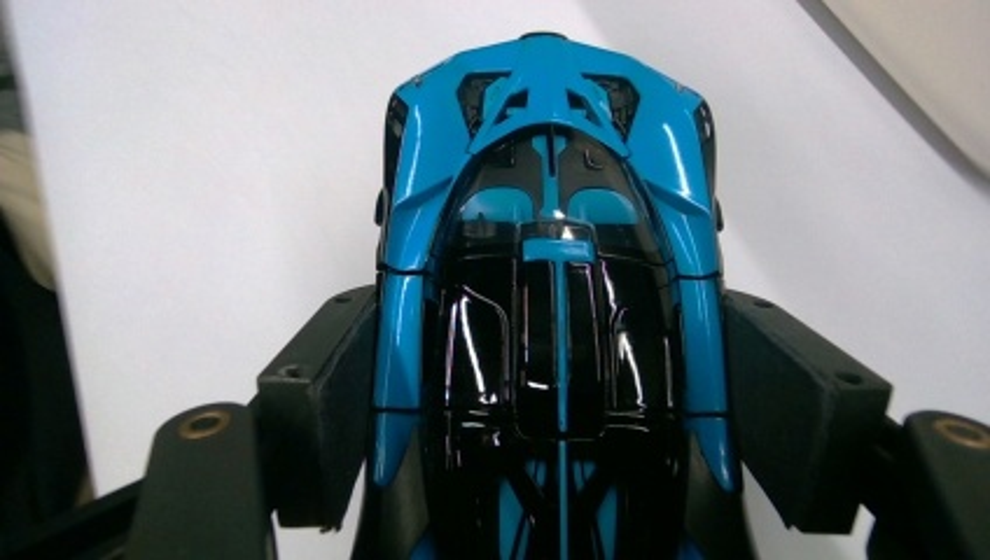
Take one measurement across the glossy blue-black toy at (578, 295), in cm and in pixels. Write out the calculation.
Actual size ≈ 5.5 cm
Edge pixels: (379, 295), (720, 295)
Size in the image = 720 - 379 = 341 px
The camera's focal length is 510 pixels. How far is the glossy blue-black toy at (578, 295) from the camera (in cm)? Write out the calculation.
Depth = focal length · actual size / size in the image = 510 · 5.5 / 341 = 8.2 cm
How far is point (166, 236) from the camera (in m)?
0.173
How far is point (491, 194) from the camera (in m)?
0.085
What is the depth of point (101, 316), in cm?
16.3
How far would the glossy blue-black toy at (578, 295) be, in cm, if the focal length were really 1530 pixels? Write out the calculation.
Depth = focal length · actual size / size in the image = 1530 · 5.5 / 341 = 24.7 cm
